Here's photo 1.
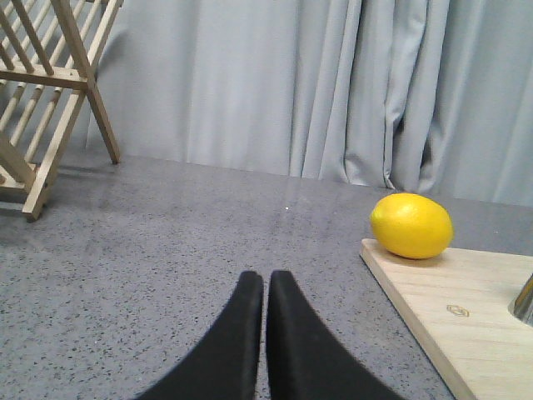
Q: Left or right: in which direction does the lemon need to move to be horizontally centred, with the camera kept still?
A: left
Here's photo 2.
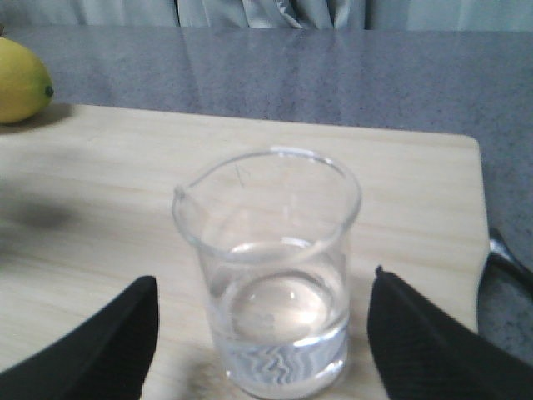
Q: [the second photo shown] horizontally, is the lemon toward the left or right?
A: left
